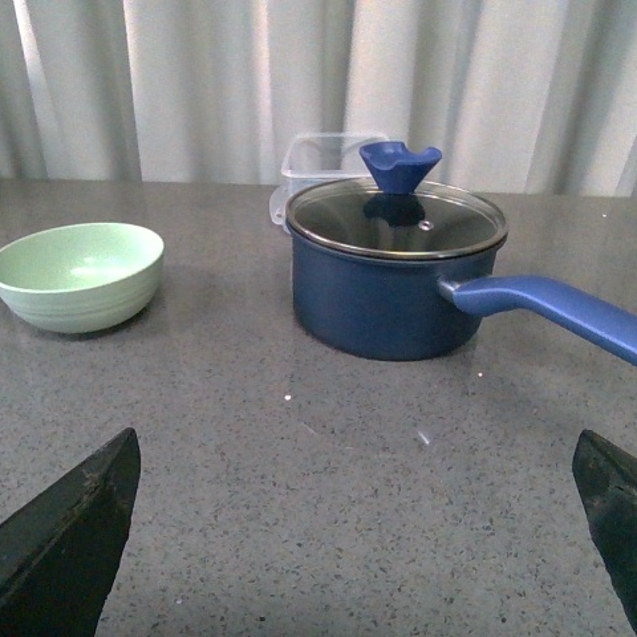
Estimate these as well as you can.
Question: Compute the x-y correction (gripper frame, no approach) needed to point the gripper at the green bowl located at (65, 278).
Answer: 0.220 m to the left; 0.128 m down

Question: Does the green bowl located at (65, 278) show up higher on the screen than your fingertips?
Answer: yes

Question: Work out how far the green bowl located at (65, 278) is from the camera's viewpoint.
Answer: 0.467 m

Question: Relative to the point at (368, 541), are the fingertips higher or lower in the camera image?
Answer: higher

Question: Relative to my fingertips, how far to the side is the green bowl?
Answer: 0.220 m to the left

